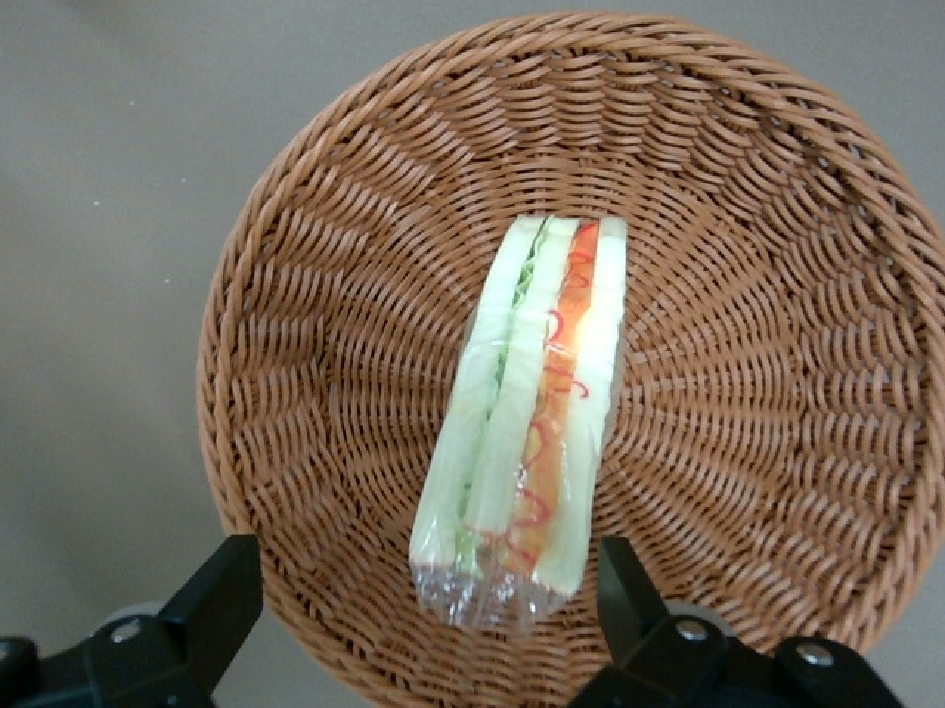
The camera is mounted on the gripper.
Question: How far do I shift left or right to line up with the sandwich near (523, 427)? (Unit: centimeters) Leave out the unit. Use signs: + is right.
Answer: 2.6

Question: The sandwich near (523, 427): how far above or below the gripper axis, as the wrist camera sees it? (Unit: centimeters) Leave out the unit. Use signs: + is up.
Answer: 3.2

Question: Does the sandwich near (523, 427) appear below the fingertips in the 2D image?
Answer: no

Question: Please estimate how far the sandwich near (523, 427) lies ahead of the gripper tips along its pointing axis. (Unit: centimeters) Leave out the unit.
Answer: 1.2

